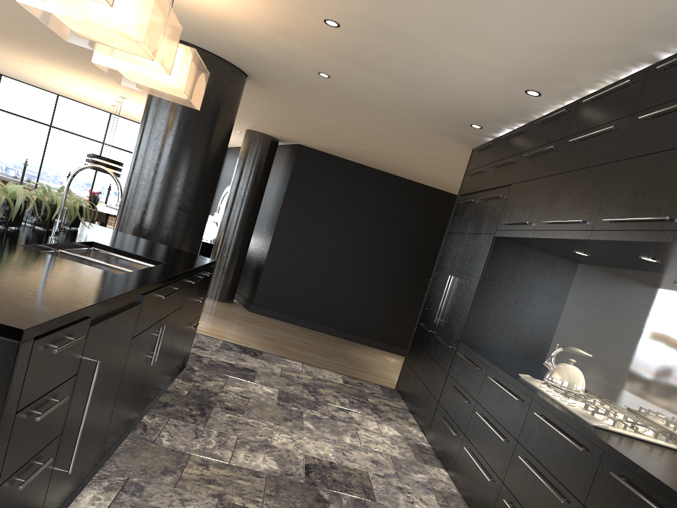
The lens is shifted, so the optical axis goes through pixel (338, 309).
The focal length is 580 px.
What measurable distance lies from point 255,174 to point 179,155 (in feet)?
13.0

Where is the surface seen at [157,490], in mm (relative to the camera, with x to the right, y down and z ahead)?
(-784, 782, 2530)

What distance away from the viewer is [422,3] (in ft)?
9.64

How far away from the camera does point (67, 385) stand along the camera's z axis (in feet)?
5.85

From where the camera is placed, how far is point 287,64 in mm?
4803

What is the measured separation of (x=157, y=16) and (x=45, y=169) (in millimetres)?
11929

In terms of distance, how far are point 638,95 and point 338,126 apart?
4279mm

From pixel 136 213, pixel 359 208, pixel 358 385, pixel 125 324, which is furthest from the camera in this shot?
pixel 359 208

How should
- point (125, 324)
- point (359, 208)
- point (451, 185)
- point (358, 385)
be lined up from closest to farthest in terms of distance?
point (125, 324)
point (358, 385)
point (451, 185)
point (359, 208)

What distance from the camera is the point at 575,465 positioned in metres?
2.45

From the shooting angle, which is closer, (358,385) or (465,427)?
(465,427)

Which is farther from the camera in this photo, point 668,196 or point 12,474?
point 668,196

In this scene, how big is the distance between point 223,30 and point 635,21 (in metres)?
3.02

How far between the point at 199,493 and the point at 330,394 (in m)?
2.42

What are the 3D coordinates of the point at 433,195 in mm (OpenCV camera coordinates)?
(1504, -1814, 9252)

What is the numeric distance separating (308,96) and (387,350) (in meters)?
4.81

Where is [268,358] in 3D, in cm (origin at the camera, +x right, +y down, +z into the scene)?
(-67, 46, 558)

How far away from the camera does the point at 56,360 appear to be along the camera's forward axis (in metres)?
1.62

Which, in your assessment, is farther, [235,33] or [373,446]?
[235,33]

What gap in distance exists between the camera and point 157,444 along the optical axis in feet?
9.78

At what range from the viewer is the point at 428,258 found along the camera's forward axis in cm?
938

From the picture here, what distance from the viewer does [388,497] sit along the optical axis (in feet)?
10.5

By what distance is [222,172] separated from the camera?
12759 millimetres
